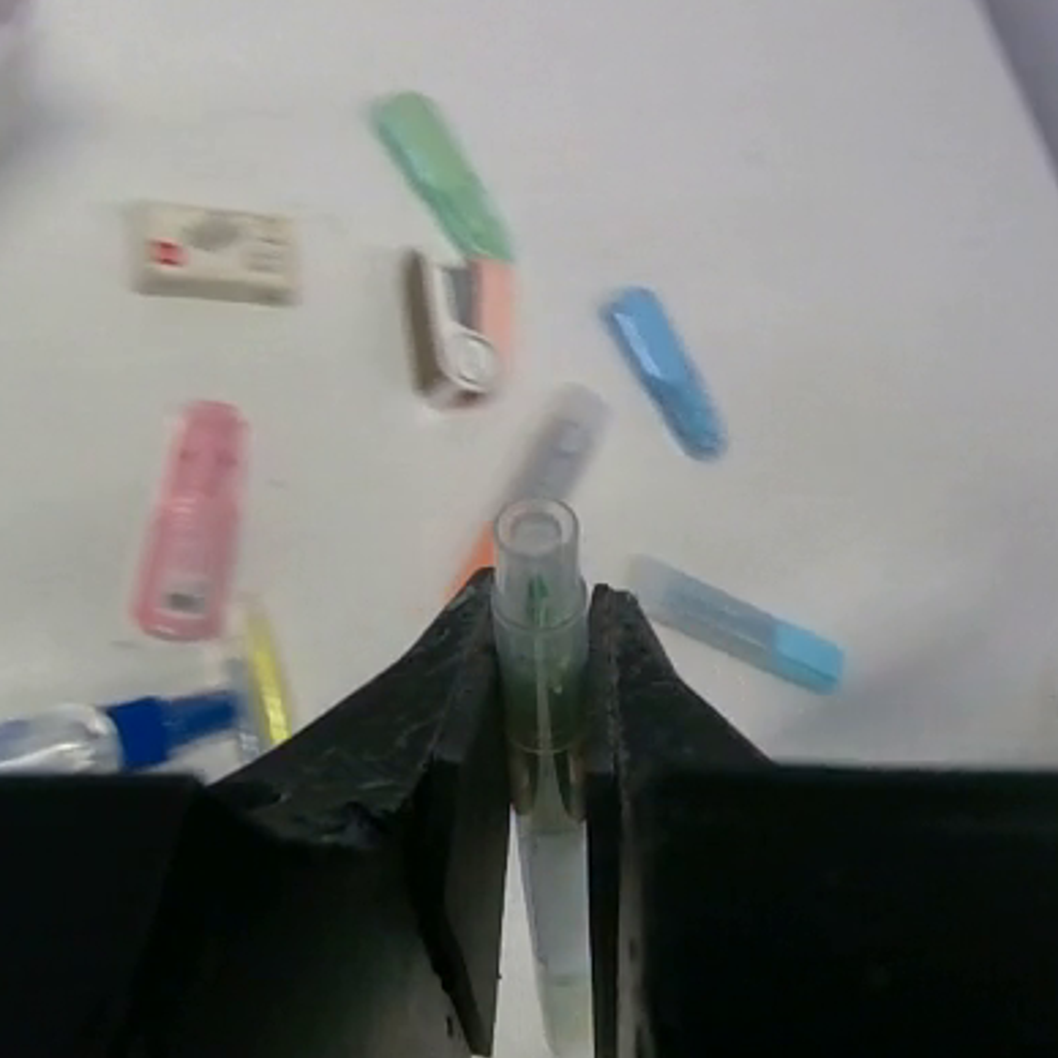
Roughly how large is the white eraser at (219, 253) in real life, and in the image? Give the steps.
Real span: about 5.8 cm
Edge pixels: (131, 246), (297, 260)
Span in pixels = sqrt((297 - 131)^2 + (260 - 246)^2) = 167 px
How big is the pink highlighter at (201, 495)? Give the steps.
Real span: about 8.5 cm
Edge pixels: (173, 640), (220, 404)
Span in pixels = sqrt((220 - 173)^2 + (640 - 404)^2) = 241 px
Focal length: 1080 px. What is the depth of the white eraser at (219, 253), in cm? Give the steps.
Depth = focal length * real span / span in pixels = 1080 * 5.8 / 167 = 37.5 cm
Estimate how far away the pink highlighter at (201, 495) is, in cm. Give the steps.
Depth = focal length * real span / span in pixels = 1080 * 8.5 / 241 = 38.1 cm
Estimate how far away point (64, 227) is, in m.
0.379
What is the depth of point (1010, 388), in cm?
64.9
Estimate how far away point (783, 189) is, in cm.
59.2
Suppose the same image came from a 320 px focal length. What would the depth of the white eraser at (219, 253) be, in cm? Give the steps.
Depth = focal length * real span / span in pixels = 320 * 5.8 / 167 = 11.1 cm
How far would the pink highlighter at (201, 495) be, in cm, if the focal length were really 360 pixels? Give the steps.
Depth = focal length * real span / span in pixels = 360 * 8.5 / 241 = 12.7 cm
